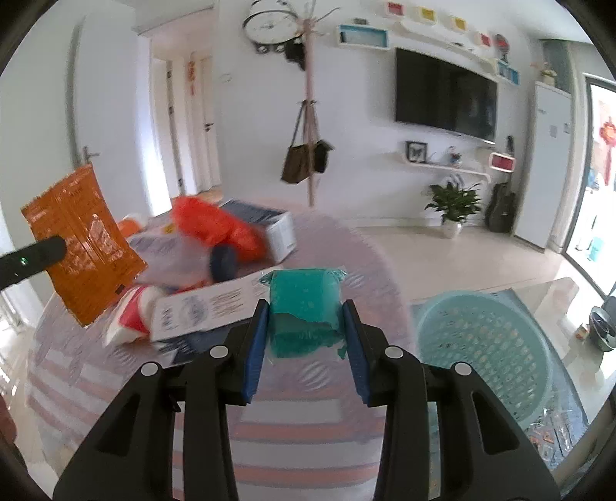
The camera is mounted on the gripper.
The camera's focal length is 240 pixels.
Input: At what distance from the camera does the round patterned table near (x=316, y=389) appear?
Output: approximately 0.15 m
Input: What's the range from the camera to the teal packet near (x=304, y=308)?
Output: approximately 0.10 m
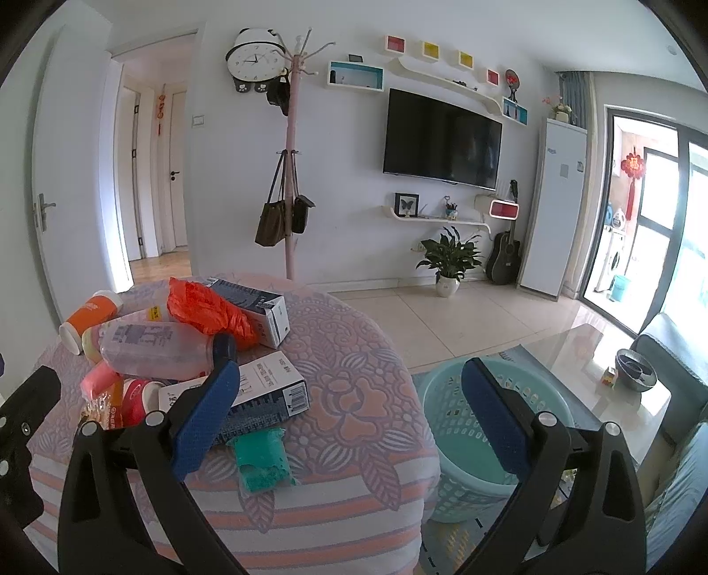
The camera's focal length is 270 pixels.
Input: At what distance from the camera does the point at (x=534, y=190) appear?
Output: approximately 2.08 m
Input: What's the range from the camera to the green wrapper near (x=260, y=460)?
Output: approximately 0.16 m
